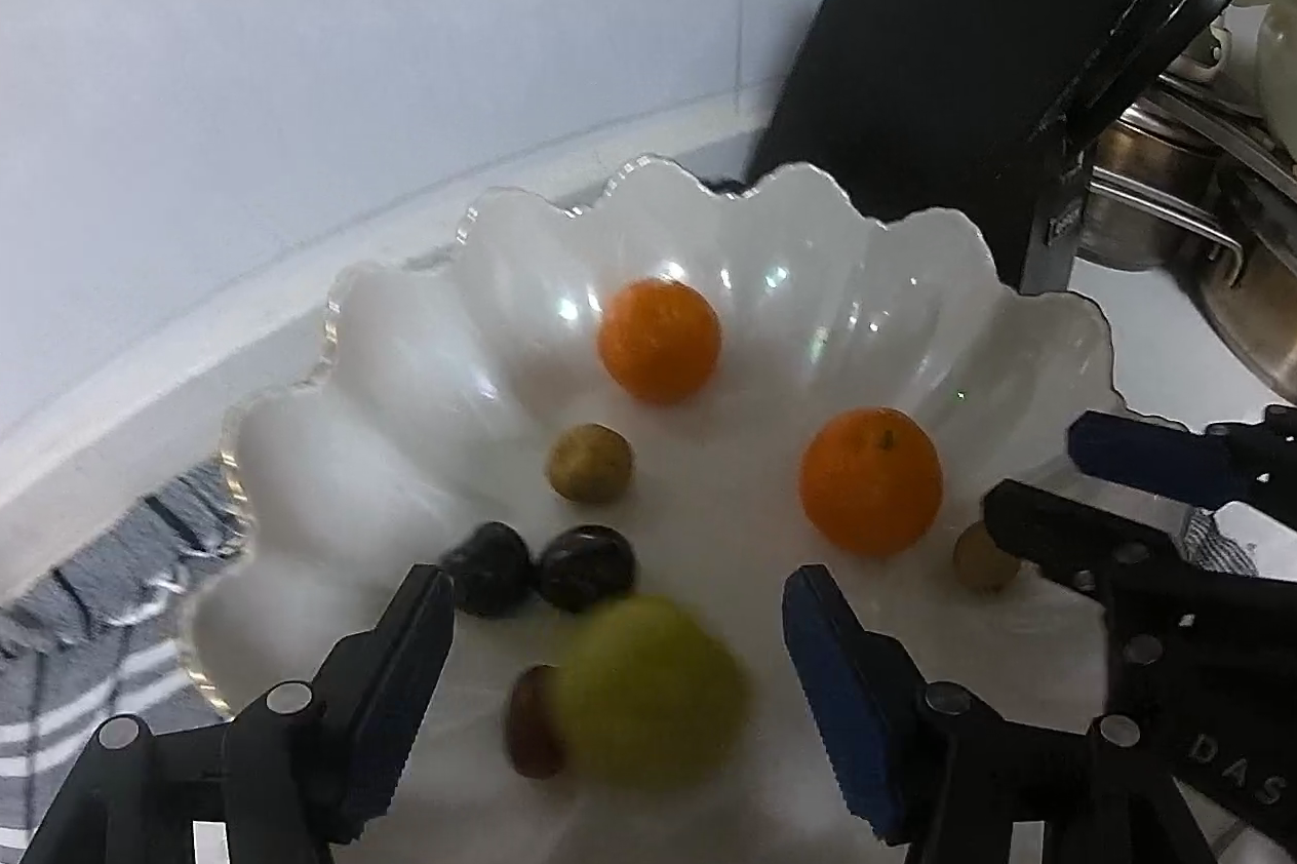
Prompt: Sorting detections by x ascending, would the white scalloped bowl at column 985, row 291 come before or after an object sitting exactly at the image centre?
(1) after (2) before
Response: 1

Prompt: Which of the reddish-brown fruit at column 531, row 728 or the small tan fruit at column 590, row 463 has the larger y coordinate if y increases downward in the image?
(1) the reddish-brown fruit (2) the small tan fruit
Response: 1

